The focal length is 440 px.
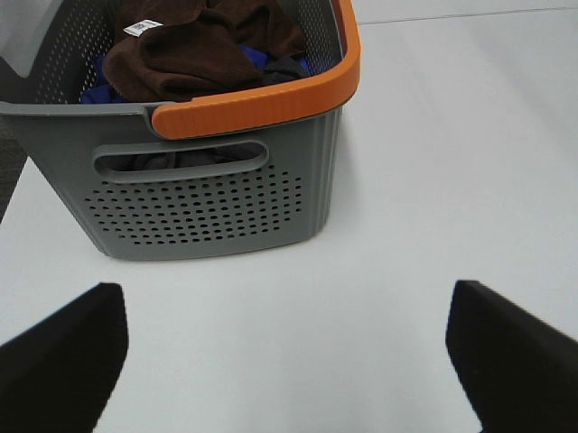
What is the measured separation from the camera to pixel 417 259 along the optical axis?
42.1 centimetres

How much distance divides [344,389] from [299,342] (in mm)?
51

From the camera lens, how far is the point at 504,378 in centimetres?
9.6

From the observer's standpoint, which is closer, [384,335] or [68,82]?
[384,335]

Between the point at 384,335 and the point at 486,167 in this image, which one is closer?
the point at 384,335

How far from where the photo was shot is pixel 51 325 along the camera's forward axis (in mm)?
92

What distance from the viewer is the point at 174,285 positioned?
409 millimetres

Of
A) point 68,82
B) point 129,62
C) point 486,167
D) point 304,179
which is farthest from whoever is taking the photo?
point 486,167

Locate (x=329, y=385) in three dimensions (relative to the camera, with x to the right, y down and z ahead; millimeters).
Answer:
(32, 147, 347)

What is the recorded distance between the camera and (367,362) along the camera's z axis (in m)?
0.359

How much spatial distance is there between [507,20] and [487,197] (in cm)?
38.6

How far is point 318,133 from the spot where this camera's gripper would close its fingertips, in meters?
0.215

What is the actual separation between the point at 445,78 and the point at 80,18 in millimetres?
453

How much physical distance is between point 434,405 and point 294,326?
0.399 feet

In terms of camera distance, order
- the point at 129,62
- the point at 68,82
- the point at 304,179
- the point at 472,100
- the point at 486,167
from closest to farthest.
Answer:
the point at 304,179, the point at 129,62, the point at 68,82, the point at 486,167, the point at 472,100

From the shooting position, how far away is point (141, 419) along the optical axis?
0.335 m

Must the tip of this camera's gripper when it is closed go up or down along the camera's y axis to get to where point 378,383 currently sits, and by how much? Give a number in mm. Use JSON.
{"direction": "down", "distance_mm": 113}

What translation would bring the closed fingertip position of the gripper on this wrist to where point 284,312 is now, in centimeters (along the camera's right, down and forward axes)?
(-0.2, 6.9, 26.7)

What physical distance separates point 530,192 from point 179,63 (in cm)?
37.6

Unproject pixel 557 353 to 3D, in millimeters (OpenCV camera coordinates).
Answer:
(50, 29, 83)

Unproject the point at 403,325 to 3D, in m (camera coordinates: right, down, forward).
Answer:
(0.098, 0.109, 0.378)

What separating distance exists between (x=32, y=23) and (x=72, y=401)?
631 mm

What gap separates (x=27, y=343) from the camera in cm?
8.5

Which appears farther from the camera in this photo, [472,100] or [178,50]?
[472,100]

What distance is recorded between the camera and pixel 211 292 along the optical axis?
0.403 m

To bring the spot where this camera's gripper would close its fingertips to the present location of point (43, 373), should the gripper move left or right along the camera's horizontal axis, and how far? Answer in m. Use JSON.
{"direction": "left", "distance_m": 0.044}

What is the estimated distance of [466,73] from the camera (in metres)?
0.612
